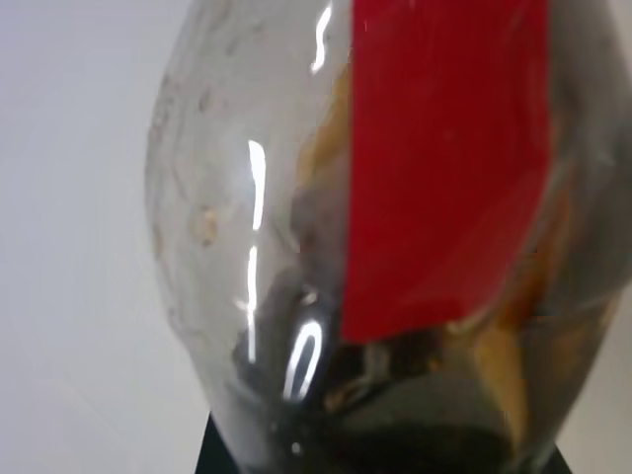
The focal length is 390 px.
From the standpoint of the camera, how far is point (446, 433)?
5.7 centimetres

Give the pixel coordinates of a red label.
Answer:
(444,159)

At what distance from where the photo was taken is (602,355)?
206 millimetres

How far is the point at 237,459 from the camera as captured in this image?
66mm

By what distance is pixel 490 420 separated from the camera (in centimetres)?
6.1

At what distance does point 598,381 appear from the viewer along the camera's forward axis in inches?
7.99

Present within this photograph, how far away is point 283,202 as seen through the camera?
0.186 meters

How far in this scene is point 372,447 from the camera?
0.183ft
